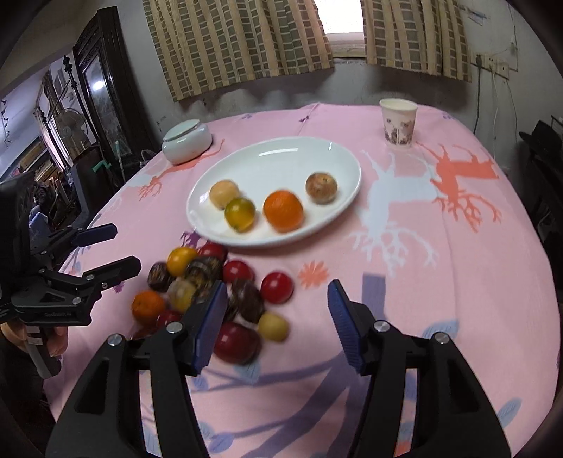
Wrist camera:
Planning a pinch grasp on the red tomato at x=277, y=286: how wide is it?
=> 3.0 centimeters
